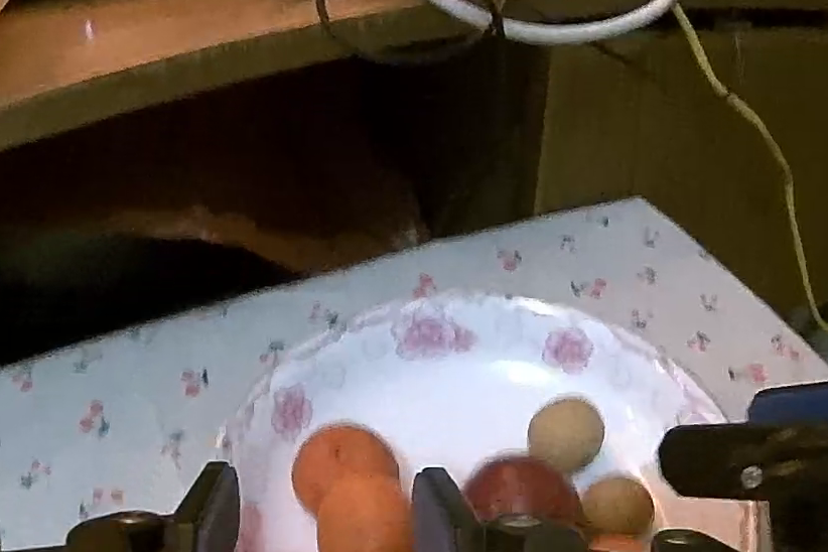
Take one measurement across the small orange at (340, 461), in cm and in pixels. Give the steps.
Real span ≈ 3.4 cm
Edges: (292, 482), (386, 442)
Apparent span = sqrt((386 - 292)^2 + (482 - 442)^2) = 102 px
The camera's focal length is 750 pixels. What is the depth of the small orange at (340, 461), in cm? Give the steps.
Distance = focal length * real span / apparent span = 750 * 3.4 / 102 = 25.0 cm
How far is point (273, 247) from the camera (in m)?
0.373
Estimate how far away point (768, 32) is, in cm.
36.3
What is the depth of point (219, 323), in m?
0.342
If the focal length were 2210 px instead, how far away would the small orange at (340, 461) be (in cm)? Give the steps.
Distance = focal length * real span / apparent span = 2210 * 3.4 / 102 = 73.7 cm
